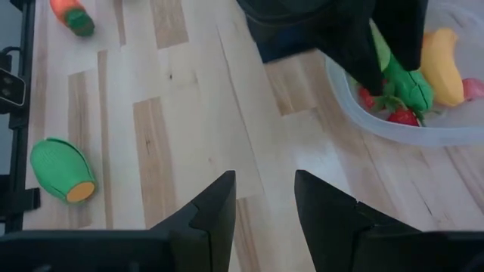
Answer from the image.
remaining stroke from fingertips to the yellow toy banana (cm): 17
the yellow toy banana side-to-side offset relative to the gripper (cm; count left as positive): -20
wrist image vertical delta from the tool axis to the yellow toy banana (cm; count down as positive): -3
